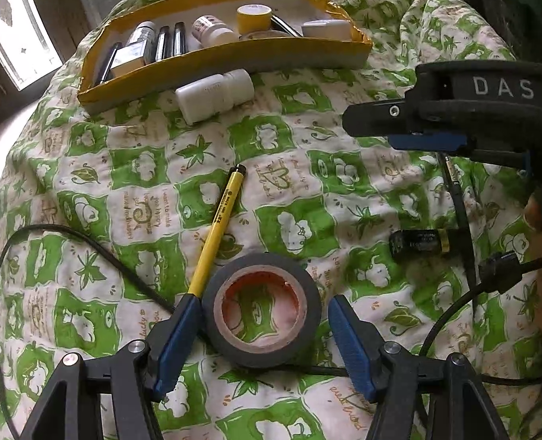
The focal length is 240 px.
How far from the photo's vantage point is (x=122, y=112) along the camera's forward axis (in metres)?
0.177

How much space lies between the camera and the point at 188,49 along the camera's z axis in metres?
0.218

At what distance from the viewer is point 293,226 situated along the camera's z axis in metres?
0.146

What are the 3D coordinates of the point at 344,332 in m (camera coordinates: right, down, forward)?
(0.030, 0.045, 0.088)

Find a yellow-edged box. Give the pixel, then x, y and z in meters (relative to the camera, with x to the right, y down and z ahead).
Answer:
(227, 57), at (-0.036, -0.141, 0.175)

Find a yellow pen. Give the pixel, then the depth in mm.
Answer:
[218,226], 139 mm

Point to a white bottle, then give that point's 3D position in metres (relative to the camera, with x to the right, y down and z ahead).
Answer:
(214, 95), at (-0.042, -0.095, 0.163)

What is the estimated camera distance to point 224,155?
16.6 centimetres

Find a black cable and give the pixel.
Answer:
(101, 249)

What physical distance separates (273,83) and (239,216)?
0.426ft

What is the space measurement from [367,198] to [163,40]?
0.920 feet

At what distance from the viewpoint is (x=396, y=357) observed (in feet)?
0.210

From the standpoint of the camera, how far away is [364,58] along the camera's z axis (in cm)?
20.1

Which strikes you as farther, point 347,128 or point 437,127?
point 347,128

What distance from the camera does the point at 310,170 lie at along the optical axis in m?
0.159

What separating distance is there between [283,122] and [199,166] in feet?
0.236

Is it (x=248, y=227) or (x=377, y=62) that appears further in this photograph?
(x=377, y=62)

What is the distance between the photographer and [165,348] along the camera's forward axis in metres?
0.070

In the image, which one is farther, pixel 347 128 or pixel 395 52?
pixel 395 52

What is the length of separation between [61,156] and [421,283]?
0.945 ft

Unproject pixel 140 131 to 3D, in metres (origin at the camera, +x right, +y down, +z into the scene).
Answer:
(-0.105, -0.074, 0.168)
